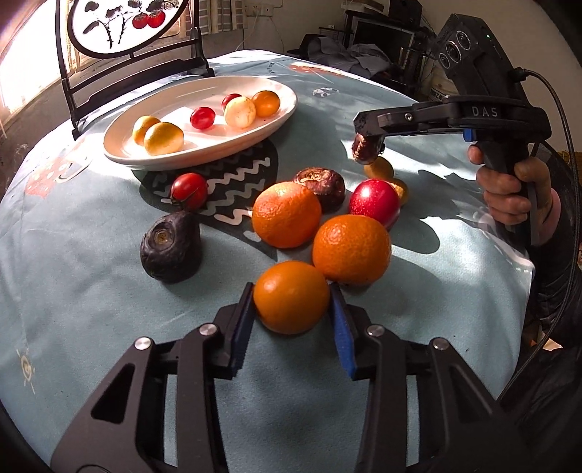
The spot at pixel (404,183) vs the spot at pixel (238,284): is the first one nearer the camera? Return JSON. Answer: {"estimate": false}
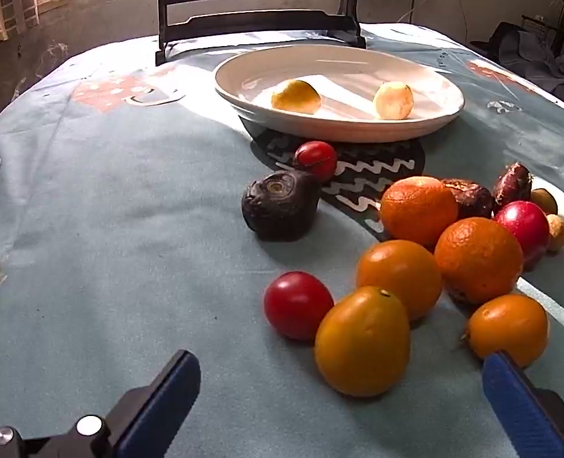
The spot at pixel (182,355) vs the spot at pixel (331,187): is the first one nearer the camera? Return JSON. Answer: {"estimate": true}
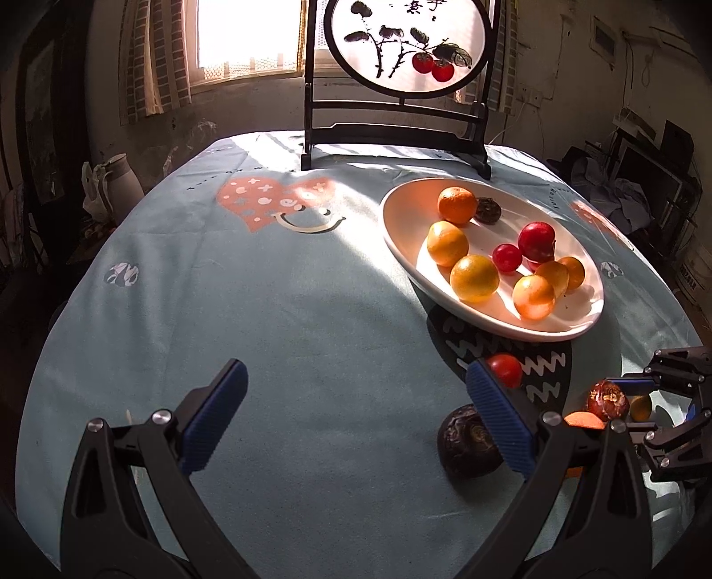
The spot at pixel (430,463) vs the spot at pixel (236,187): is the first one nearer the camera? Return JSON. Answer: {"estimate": true}
